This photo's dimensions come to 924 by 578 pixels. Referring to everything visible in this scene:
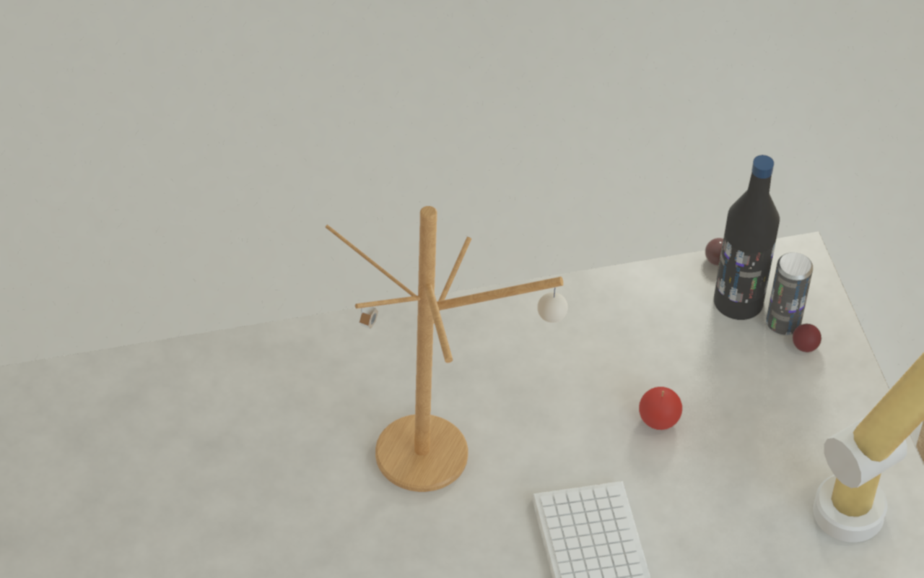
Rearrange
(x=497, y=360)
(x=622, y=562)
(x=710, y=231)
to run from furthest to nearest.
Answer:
(x=710, y=231) > (x=497, y=360) > (x=622, y=562)

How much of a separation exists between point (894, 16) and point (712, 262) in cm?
152.6

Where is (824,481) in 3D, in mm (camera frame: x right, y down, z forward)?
(506, 269, 3366)

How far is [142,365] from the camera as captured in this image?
3.51 meters

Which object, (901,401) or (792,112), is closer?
(901,401)

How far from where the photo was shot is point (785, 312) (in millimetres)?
3535

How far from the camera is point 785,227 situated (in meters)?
4.59

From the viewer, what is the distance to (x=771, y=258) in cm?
351.5

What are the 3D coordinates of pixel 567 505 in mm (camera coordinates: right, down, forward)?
(146, 300, 3346)

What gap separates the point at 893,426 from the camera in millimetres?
3120

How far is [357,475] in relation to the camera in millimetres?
3390

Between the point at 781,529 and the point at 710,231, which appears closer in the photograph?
the point at 781,529

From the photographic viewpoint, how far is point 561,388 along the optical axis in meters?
3.50

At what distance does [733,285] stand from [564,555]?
516 mm

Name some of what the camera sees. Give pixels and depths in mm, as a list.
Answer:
- bottle [748,246]: 3471 mm
- can [789,292]: 3501 mm

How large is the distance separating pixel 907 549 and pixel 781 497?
0.19m

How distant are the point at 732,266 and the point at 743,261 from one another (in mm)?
26

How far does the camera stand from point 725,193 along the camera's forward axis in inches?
182.89
